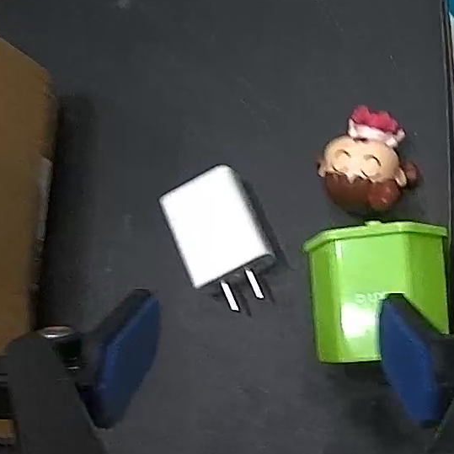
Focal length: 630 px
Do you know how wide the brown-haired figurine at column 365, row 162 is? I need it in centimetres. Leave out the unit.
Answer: 4.4
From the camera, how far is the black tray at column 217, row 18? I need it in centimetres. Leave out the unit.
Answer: 34.2
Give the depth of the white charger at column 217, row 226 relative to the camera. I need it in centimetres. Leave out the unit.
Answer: 27.7
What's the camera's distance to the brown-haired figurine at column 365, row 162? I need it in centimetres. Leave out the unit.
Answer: 25.7
